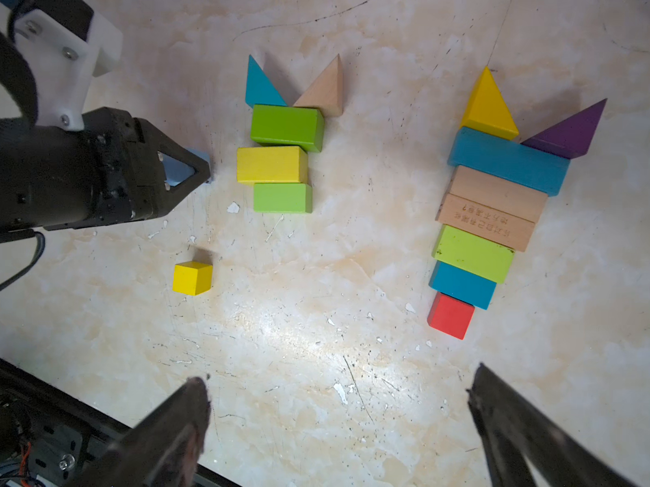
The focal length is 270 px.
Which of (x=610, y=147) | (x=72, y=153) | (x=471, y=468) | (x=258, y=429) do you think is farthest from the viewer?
(x=258, y=429)

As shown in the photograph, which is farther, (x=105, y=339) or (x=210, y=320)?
(x=105, y=339)

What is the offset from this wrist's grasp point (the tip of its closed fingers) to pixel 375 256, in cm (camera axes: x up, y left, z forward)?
(3.7, -4.3, 16.5)

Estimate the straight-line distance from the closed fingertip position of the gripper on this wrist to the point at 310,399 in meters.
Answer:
0.213

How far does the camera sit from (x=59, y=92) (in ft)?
0.606

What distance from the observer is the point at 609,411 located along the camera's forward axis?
228 mm

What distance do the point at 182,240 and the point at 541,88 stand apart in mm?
372

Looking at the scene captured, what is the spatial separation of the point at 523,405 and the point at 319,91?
0.240 metres

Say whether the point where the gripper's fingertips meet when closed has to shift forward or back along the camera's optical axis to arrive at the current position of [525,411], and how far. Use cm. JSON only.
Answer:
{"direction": "back", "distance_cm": 2.4}

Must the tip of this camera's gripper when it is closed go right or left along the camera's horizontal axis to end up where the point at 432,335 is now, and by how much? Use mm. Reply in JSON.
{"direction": "right", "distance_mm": 95}

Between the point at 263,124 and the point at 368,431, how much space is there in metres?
0.291

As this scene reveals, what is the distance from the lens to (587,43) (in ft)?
0.708

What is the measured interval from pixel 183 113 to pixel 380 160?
0.699 feet

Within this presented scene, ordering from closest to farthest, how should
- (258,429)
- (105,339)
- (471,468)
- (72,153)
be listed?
(72,153) → (471,468) → (258,429) → (105,339)

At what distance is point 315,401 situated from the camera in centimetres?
28.2

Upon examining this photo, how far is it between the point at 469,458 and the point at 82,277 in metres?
0.447

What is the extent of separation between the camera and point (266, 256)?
0.284m

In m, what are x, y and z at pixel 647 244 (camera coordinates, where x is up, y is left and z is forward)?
(-0.001, -0.272, 0.215)

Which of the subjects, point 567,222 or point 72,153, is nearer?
point 72,153

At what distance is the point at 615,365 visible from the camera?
8.86 inches

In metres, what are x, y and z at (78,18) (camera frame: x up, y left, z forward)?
(0.138, 0.161, 0.184)

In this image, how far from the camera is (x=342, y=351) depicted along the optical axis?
10.77 inches

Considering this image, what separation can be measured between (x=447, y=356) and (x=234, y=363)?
8.50 inches

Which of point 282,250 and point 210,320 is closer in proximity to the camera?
point 282,250

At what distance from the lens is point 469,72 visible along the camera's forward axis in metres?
0.236

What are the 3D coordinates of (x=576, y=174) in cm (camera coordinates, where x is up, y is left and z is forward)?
(5.6, -21.8, 22.3)

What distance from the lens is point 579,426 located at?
23.4cm
